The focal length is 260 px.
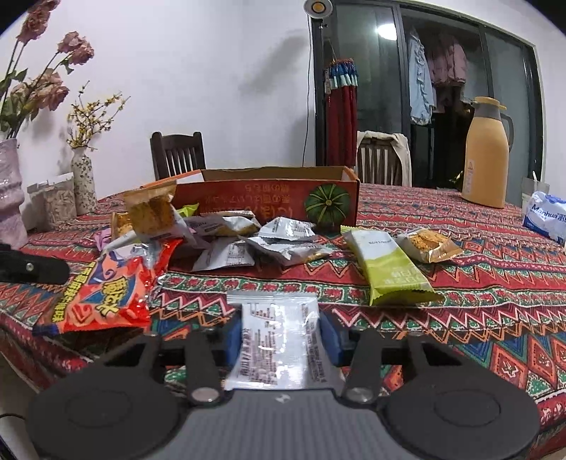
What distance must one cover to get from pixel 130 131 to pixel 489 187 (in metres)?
1.24

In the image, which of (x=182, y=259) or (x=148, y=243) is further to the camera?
(x=182, y=259)

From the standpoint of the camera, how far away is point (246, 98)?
72.61 inches

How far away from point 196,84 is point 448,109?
3.15 m

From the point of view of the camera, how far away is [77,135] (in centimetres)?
53.7

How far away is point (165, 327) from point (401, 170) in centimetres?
178.4

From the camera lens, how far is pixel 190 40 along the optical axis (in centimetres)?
104.5

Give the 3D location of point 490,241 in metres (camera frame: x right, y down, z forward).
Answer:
(0.310, -0.022, 0.306)

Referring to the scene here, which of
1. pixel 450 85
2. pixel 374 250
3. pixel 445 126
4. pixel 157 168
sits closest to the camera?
pixel 374 250

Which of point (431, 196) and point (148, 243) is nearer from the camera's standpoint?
point (148, 243)

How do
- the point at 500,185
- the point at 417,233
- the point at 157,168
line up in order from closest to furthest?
the point at 417,233, the point at 500,185, the point at 157,168

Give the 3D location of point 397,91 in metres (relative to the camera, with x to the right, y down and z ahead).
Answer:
(0.962, -1.383, 1.756)

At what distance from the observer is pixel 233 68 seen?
1624mm

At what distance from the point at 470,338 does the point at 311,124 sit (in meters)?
2.07

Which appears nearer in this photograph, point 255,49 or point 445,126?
point 255,49

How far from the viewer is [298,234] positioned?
28.7 cm

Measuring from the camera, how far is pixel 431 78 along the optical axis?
6.955 ft

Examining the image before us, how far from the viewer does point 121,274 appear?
0.637 feet

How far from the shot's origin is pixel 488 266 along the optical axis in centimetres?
23.2

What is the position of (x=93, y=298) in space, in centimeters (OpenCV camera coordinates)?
(-14.4, 3.2, 15.9)

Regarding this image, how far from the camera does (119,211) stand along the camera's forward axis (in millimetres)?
555

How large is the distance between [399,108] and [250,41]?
1.37 m

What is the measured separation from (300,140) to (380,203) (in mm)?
1651
